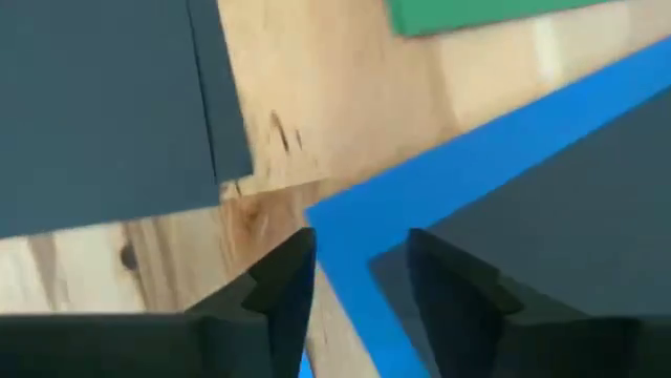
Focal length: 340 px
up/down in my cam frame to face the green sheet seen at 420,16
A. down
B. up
B
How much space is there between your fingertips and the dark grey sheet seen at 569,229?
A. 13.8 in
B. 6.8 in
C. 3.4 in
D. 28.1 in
C
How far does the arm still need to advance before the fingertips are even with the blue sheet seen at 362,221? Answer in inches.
0.8 in
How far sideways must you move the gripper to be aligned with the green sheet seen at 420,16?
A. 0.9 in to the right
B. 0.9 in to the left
A
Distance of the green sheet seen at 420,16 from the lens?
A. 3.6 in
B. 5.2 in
B
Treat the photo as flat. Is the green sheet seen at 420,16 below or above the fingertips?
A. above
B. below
A
